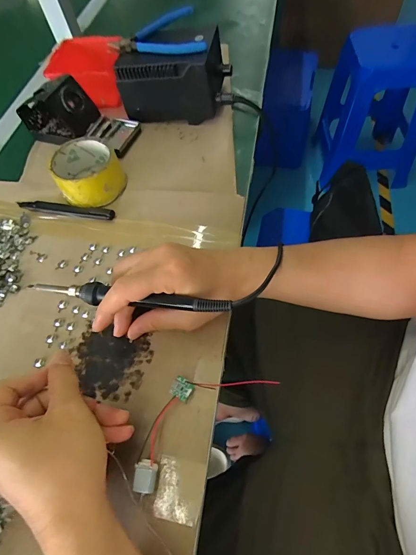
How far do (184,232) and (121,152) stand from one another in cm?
18.3

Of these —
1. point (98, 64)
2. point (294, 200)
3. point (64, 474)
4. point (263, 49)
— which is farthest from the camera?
point (294, 200)

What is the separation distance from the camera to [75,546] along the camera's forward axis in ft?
0.630

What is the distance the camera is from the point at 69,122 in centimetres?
48.8

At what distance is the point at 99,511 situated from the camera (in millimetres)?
208

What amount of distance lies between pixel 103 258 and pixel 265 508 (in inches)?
13.71

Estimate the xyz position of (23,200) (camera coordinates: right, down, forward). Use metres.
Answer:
(-0.252, -0.105, 0.463)

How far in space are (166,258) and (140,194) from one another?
0.196m

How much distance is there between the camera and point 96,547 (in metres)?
0.195

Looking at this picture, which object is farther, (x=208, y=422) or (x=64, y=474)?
(x=208, y=422)

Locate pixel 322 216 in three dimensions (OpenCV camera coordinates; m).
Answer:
(0.243, -0.128, 0.686)

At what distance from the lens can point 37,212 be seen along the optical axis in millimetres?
446

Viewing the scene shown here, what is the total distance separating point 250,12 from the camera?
71.3 cm

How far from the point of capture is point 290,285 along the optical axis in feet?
1.110

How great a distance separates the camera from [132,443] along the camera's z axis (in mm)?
293

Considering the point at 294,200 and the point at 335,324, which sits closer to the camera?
the point at 335,324

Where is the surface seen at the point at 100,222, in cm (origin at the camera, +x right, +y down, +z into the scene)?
(-13.7, -7.0, 42.7)

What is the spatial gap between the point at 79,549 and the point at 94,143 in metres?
0.434

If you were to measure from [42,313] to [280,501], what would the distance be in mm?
348

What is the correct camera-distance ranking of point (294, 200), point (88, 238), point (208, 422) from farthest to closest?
point (294, 200) > point (88, 238) > point (208, 422)

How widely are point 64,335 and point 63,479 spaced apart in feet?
0.559

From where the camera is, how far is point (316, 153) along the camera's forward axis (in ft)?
5.042

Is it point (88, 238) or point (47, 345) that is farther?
point (88, 238)
